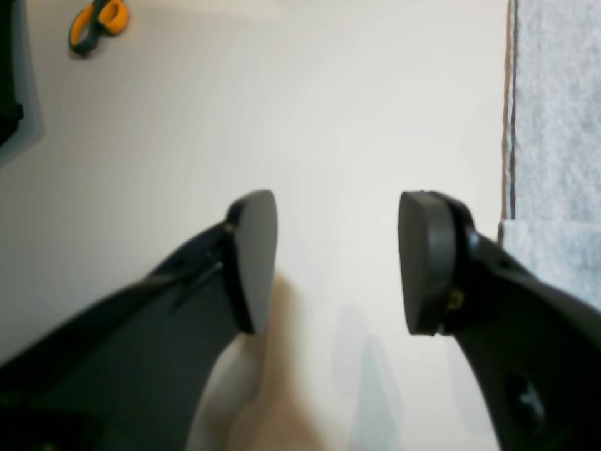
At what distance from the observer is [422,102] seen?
0.225m

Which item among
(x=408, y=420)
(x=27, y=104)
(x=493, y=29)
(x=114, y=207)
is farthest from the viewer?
(x=27, y=104)

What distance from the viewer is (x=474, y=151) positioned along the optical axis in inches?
7.70

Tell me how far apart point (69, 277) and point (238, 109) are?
0.191m

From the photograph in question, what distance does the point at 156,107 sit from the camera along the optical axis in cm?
33.8

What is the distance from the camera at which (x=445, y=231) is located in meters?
0.081

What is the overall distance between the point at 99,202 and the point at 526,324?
0.333 metres

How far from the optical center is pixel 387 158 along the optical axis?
0.220 m

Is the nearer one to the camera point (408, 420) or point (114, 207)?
point (408, 420)

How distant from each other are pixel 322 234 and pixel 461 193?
3.49 inches

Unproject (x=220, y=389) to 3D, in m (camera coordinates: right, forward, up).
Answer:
(-0.047, 0.210, -0.098)

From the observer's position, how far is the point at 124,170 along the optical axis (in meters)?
0.318

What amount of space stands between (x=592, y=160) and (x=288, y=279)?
0.609 ft

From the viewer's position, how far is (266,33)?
324 mm

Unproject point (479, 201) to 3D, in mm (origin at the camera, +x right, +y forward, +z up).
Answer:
(102, 183, 14)

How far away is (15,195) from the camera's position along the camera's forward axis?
1.191ft

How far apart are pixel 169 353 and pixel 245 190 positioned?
0.193 meters

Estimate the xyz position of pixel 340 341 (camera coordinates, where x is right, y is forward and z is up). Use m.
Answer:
(0.023, 0.189, -0.065)

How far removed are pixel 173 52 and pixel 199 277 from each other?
0.354 meters

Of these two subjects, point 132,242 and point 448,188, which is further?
point 132,242

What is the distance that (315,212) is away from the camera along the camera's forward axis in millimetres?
228

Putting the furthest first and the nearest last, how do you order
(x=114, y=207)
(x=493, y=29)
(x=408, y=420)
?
(x=114, y=207)
(x=493, y=29)
(x=408, y=420)

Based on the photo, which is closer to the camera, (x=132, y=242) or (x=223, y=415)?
(x=223, y=415)
